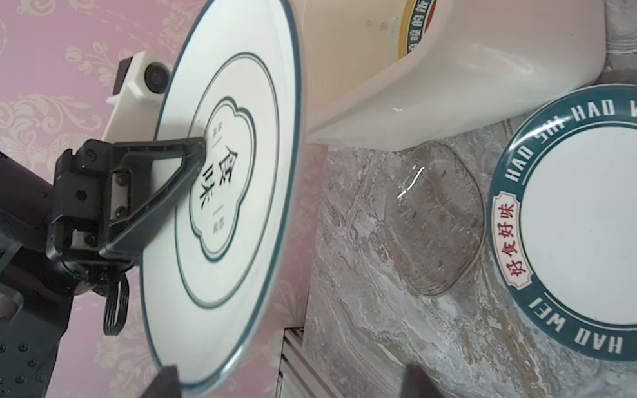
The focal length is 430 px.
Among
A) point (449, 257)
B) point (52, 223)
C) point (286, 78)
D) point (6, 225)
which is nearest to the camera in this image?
point (286, 78)

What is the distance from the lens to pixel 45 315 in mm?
306

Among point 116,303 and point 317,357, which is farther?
point 317,357

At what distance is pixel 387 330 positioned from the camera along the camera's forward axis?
0.566m

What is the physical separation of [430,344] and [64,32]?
2.102 feet

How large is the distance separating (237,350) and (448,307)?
1.190ft

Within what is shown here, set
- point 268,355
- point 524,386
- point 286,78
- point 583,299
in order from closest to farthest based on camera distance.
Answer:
point 286,78, point 583,299, point 524,386, point 268,355

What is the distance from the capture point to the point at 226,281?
190 millimetres

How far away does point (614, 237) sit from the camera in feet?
1.091

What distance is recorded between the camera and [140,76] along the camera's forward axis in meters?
0.289

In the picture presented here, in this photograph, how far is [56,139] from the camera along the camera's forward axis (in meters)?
0.629

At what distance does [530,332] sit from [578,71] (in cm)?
20.4

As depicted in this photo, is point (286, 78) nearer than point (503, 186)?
Yes

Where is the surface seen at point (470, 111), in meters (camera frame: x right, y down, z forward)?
(0.130, -0.072, 0.380)

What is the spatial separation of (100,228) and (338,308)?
0.466 meters

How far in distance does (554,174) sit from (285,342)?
58.8cm

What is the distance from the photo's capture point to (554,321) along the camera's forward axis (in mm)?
359

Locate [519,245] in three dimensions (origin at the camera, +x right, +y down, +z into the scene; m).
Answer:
(0.170, 0.035, 0.395)

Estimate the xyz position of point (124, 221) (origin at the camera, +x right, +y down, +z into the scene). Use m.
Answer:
(-0.111, 0.012, 0.244)

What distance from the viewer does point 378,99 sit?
0.314 m

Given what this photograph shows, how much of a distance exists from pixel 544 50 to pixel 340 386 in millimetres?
501

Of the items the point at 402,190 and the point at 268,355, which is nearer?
the point at 402,190

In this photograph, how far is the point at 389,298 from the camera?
0.567 meters
